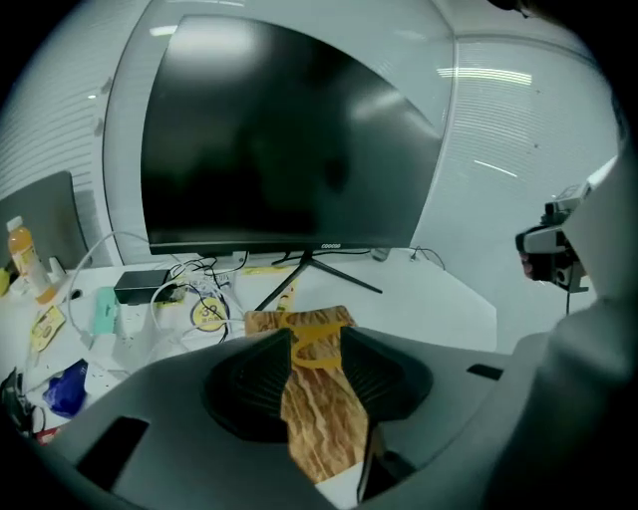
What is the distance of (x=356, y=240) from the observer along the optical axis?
0.312 metres

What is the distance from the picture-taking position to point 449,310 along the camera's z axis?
1.186ft

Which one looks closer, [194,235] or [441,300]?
[194,235]

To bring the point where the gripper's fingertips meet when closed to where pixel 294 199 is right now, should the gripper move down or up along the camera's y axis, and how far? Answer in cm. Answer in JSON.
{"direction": "up", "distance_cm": 13.5}

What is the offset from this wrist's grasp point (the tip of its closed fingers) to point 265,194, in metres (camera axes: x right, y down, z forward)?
(-0.080, -0.136, 0.082)

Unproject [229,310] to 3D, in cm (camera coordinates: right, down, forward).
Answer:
(-13.9, 8.8, 20.9)

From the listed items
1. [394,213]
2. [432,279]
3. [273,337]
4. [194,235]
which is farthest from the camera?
[432,279]

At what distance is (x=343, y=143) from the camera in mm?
200

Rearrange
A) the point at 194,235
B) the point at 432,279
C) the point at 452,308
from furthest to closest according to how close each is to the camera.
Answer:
the point at 432,279 > the point at 452,308 > the point at 194,235

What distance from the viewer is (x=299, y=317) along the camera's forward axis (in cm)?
24.7

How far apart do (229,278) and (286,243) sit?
0.446 ft

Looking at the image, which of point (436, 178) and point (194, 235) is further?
point (436, 178)

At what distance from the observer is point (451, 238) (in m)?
0.601

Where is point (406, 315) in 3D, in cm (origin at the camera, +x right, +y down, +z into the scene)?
(21.1, 14.6, 31.8)

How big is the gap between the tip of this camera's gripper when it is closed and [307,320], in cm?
15.2

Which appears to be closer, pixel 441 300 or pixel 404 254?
pixel 441 300

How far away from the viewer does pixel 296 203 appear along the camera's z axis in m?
0.218

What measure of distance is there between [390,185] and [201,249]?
358mm

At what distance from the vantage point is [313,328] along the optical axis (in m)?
0.236

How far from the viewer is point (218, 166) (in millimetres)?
148

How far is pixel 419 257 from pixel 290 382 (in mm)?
770

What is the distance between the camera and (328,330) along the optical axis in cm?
23.9

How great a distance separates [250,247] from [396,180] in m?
0.314

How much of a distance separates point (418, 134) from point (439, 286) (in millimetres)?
506

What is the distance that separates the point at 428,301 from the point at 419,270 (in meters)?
0.200

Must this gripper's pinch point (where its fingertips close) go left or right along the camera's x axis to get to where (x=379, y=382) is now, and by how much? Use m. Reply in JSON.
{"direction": "right", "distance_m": 0.021}

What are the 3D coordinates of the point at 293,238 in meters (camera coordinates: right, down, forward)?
(-0.041, -0.027, 0.245)
